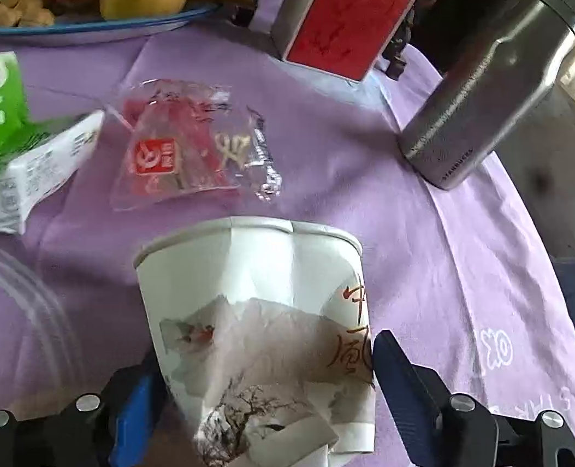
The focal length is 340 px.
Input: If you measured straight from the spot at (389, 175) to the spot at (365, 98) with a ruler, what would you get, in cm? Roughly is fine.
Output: 11 cm
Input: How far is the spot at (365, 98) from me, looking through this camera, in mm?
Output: 314 mm
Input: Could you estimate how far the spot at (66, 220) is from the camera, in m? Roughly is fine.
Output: 0.13 m
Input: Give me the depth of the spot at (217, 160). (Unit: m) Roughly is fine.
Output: 0.14 m
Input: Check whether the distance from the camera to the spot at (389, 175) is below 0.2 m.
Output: Nope
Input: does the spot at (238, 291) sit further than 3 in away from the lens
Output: Yep
